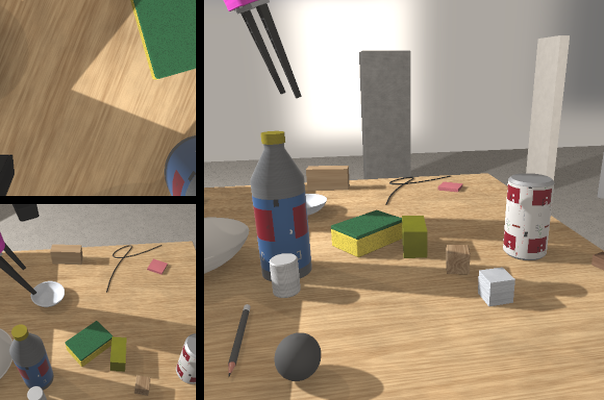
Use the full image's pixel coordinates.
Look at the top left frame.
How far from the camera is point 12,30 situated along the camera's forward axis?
397 millimetres

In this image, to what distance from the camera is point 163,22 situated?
0.353 meters

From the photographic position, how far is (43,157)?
0.398m

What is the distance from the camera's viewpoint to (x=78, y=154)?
0.396 meters

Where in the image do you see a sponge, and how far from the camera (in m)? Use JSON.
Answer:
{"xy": [176, 11], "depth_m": 0.352}

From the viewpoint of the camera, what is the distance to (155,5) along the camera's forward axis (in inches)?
13.89
